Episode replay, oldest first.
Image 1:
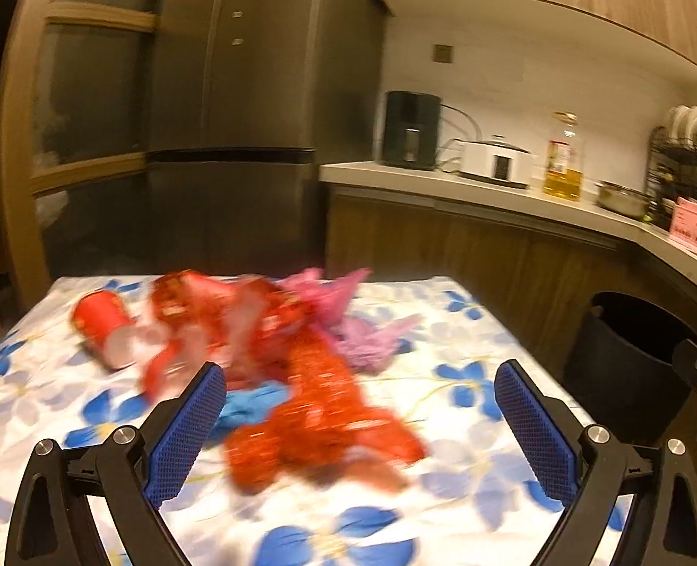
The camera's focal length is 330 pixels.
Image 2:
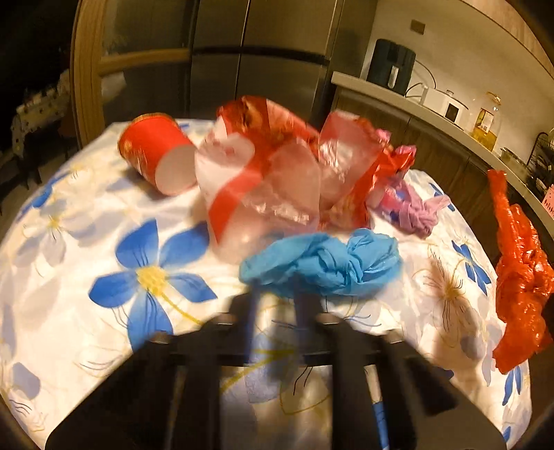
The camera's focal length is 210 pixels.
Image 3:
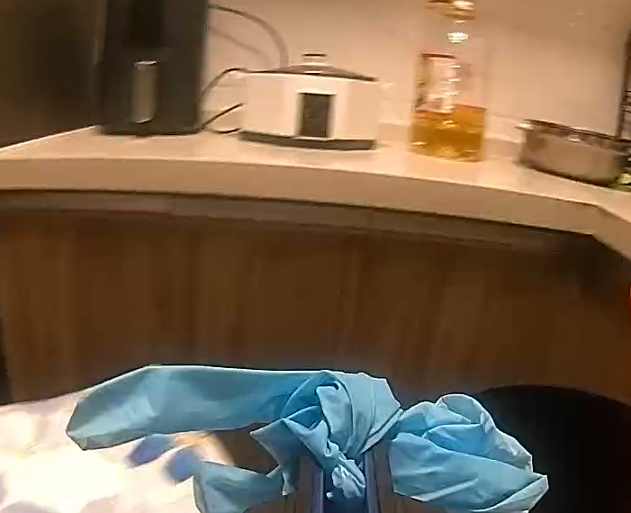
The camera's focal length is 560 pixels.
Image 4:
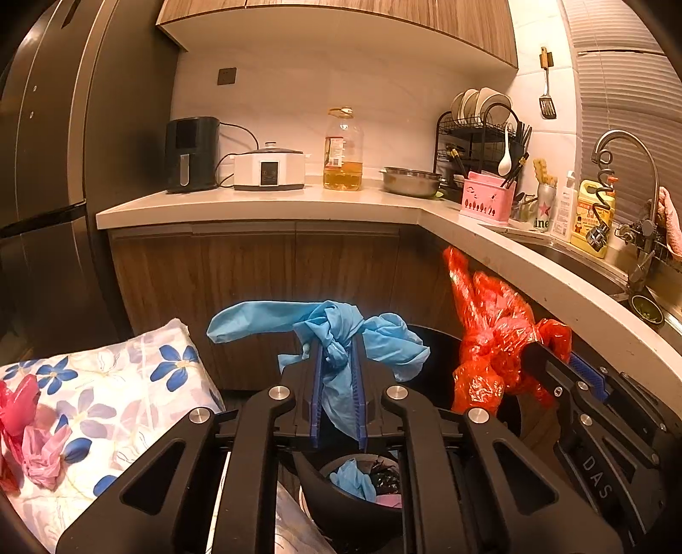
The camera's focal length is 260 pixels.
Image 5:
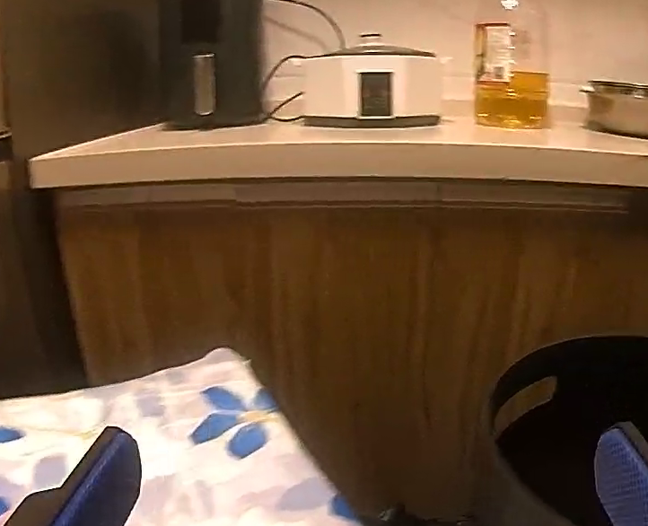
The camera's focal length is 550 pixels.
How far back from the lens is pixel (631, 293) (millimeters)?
784

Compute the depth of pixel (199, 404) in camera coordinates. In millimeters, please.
444

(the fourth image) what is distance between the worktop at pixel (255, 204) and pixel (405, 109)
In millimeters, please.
955

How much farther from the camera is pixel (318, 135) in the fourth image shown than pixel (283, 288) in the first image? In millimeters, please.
778

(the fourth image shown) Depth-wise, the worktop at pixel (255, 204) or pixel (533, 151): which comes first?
worktop at pixel (255, 204)

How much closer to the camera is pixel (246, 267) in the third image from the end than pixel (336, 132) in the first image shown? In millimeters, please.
174

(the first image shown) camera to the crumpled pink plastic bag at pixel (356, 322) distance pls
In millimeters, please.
354

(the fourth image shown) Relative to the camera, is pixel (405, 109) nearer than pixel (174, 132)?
no

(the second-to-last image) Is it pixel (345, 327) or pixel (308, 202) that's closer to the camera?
pixel (345, 327)

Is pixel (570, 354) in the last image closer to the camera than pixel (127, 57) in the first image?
yes

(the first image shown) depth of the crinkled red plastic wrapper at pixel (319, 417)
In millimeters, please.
206

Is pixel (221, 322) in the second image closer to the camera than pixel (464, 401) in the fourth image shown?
yes

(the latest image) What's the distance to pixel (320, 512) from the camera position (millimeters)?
322

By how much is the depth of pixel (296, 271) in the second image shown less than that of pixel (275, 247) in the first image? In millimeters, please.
843

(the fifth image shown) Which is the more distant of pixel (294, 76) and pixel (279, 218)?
pixel (294, 76)

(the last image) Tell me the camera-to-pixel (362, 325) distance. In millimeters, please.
847

